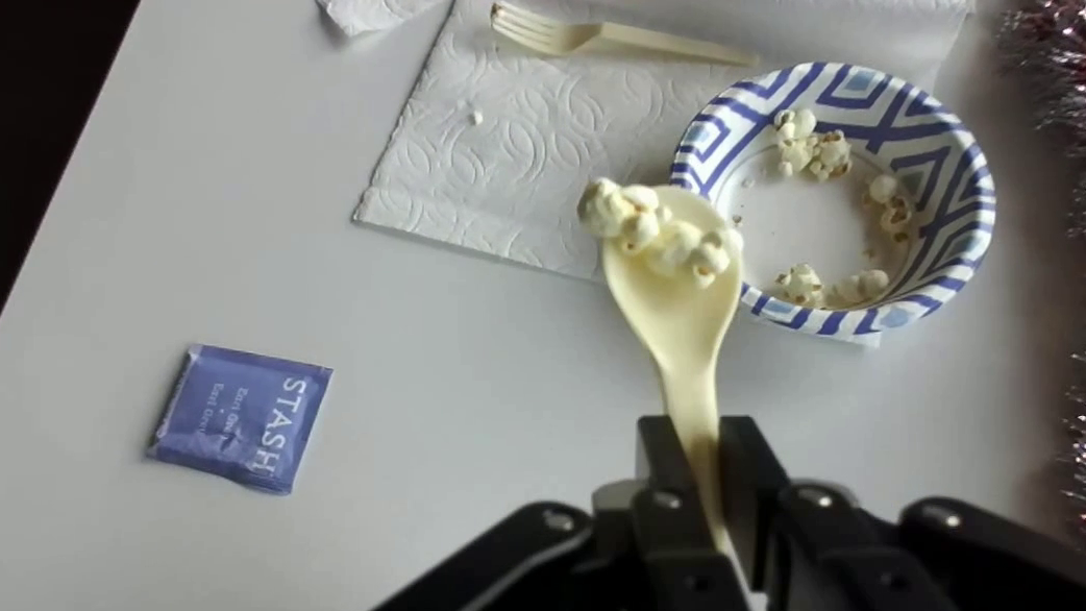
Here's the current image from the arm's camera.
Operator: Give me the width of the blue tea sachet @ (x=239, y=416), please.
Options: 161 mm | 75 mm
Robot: 75 mm
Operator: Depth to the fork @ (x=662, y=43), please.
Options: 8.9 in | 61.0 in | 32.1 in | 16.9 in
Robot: 16.9 in
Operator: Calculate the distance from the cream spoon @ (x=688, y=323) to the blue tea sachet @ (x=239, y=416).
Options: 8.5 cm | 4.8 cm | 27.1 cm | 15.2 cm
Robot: 27.1 cm
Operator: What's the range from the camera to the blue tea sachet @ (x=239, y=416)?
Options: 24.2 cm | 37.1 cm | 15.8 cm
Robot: 37.1 cm
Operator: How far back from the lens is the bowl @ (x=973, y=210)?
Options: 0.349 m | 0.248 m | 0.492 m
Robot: 0.349 m
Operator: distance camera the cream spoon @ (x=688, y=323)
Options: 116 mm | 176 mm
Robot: 176 mm
